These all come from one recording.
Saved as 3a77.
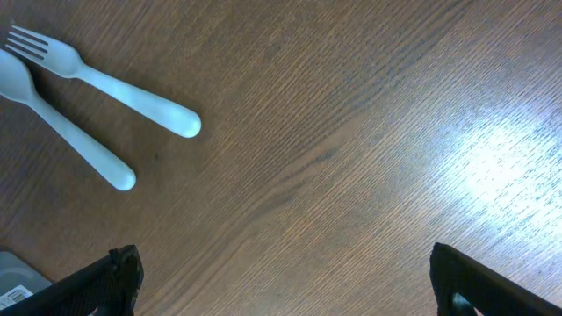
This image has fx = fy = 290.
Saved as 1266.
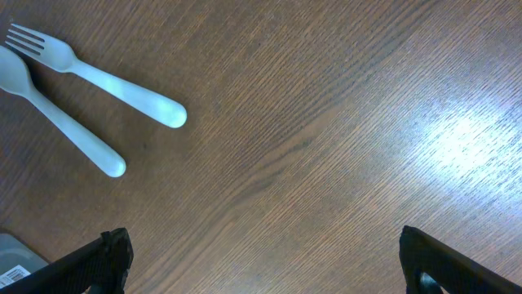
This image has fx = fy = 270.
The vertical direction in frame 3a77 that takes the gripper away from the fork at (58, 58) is down.
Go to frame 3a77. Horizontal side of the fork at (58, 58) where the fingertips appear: right
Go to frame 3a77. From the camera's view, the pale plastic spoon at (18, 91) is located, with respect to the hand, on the left.
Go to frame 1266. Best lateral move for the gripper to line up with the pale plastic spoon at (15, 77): left.
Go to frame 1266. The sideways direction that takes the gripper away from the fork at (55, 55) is right.
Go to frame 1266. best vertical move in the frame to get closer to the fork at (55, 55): up
